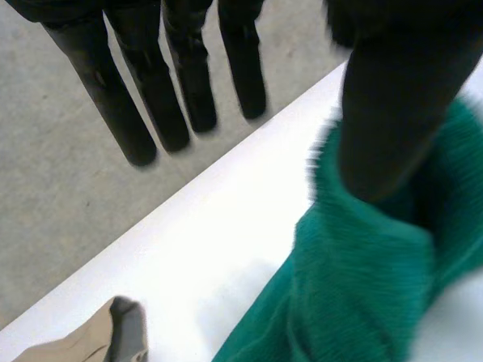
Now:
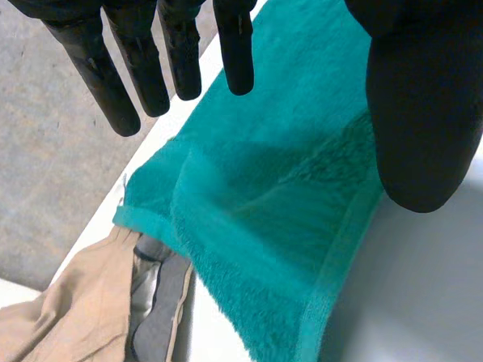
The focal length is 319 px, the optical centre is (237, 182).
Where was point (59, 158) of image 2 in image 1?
[42, 228]
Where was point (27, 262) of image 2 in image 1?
out of view
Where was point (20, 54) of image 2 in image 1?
[46, 133]
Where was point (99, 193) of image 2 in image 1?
[66, 270]
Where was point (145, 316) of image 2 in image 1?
out of view
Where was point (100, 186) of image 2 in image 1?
[70, 263]
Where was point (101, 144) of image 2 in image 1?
[86, 225]
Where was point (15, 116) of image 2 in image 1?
[19, 182]
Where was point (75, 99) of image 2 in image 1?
[79, 180]
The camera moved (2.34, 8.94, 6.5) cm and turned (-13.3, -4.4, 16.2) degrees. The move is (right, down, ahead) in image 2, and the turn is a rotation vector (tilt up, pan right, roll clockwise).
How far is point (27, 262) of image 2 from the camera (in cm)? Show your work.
Match in image 1: out of view, so can't triangulate
Estimated depth ≈ 64.3 cm
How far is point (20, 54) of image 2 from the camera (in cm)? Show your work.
Match in image 1: (46, 133)
Lens distortion: small
Without the rotation = (46, 133) rotated by (13.3, 4.4, -16.2) degrees = (54, 112)
Parallax in y = 112 - 54 = 58 px
Pixels from centre = 112 - 182 = -70 px
Depth = (focal length × move down - pixels from centre × move ahead) / parallax = (319 × 8.94 - (-70) × 6.5) / 58 = (2851.86 - (-455)) / 58 = 3306.86 / 58 = 57.0 cm
